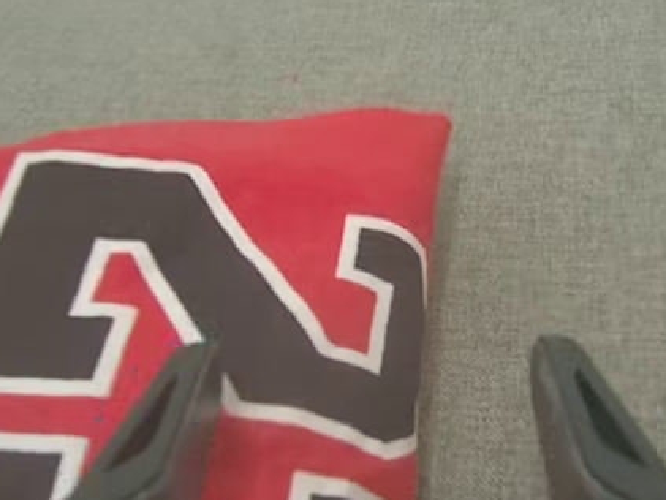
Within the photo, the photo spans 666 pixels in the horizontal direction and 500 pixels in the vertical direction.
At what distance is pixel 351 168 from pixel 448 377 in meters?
0.04

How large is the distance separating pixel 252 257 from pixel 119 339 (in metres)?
0.02

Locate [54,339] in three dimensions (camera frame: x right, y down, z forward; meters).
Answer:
(-0.041, 0.013, 0.119)

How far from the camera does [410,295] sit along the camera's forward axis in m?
0.13

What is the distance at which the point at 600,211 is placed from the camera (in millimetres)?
163

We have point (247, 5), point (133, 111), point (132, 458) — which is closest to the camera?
point (132, 458)

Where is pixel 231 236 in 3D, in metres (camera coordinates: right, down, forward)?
(-0.016, -0.002, 0.128)

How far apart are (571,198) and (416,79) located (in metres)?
0.06

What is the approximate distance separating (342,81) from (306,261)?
0.11 m

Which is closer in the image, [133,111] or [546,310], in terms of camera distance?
[546,310]

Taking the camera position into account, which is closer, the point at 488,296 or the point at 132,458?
the point at 132,458

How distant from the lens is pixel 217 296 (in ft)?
0.40

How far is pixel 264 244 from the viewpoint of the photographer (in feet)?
0.42

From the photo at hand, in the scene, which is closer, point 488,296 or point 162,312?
point 162,312

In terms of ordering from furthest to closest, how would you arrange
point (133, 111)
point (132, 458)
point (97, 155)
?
point (133, 111), point (97, 155), point (132, 458)

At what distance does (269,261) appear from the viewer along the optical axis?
0.12m

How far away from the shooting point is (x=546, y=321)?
5.76 inches

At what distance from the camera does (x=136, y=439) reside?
0.09 metres

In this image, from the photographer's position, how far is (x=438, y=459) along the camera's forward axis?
0.13 meters

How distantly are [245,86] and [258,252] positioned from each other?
11.4 cm

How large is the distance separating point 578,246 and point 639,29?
0.281ft

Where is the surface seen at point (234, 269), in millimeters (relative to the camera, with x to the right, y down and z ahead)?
(-15, 3, 124)

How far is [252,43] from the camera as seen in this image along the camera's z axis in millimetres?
248
